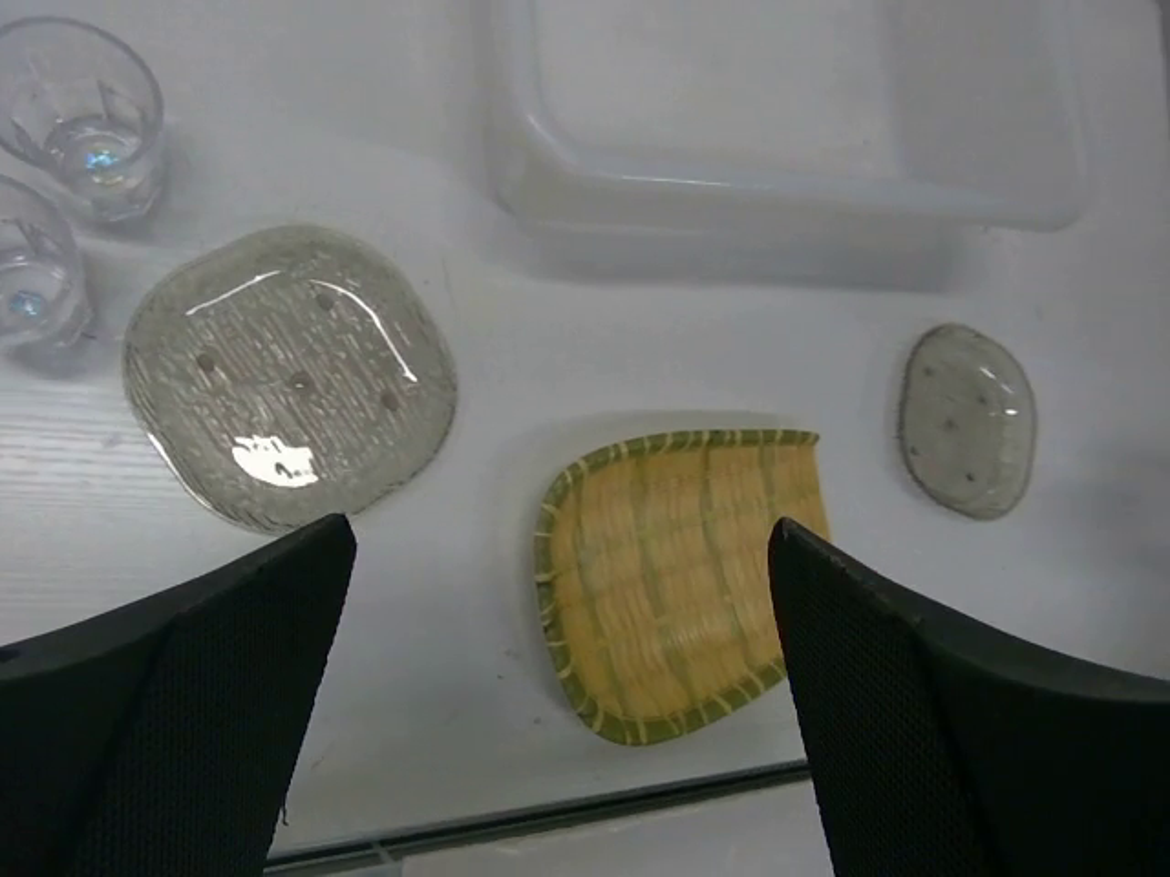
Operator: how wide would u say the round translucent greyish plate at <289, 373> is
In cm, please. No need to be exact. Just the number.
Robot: 15
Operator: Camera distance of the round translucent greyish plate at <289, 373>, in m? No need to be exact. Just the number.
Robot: 0.36
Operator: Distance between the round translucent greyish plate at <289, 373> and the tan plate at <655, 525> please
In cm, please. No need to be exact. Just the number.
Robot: 22
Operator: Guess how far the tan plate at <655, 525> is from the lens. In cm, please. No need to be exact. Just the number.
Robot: 43
